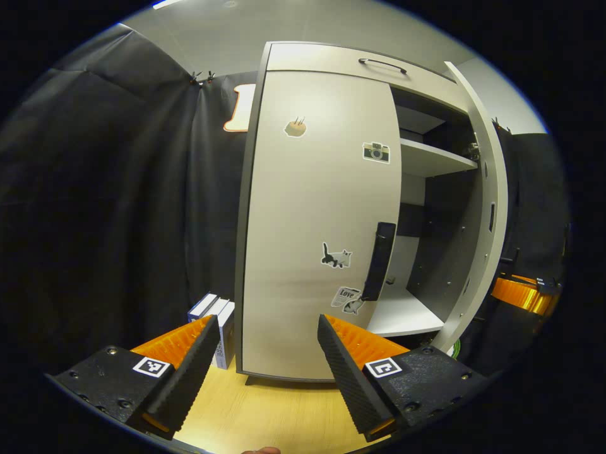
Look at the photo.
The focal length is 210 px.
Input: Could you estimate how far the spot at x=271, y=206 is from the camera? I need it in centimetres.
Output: 31.1 centimetres
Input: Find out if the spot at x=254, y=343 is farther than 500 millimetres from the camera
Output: no
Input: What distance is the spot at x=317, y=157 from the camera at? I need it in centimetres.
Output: 30.2 centimetres
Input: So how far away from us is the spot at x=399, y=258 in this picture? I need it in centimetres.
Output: 61.9 centimetres
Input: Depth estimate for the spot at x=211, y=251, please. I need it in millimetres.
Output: 757 millimetres
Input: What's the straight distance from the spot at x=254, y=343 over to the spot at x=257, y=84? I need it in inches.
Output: 23.6 inches
